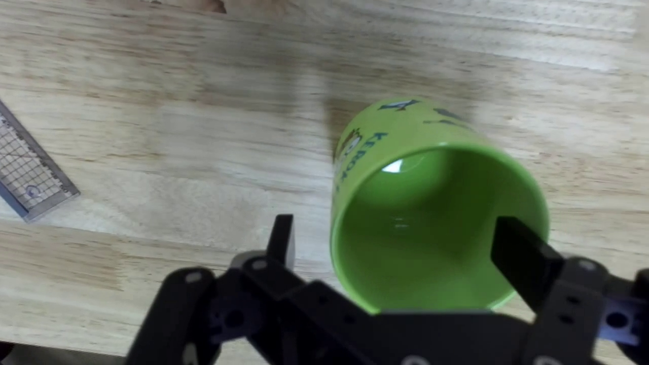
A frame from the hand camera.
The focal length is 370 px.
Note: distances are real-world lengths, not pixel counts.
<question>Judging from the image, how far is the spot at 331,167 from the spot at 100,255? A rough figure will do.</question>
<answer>18 cm</answer>
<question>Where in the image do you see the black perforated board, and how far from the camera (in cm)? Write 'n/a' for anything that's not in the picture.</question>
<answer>n/a</answer>
